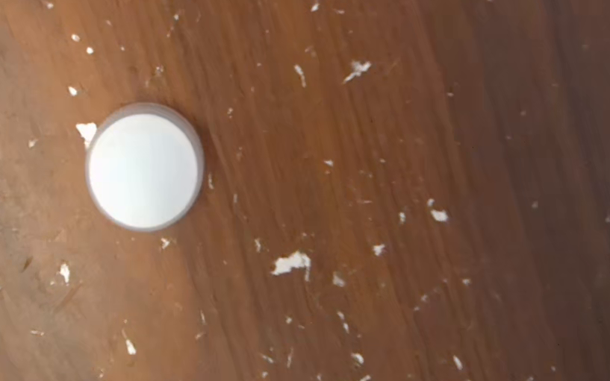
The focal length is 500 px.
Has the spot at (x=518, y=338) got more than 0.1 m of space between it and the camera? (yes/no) Yes.
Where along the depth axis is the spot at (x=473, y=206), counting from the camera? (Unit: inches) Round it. 8 in.
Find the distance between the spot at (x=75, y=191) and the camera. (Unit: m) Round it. 0.17 m.
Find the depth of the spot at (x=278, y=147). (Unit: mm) 188 mm.
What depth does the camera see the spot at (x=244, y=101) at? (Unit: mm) 181 mm.
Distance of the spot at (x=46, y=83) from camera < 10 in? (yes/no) Yes.
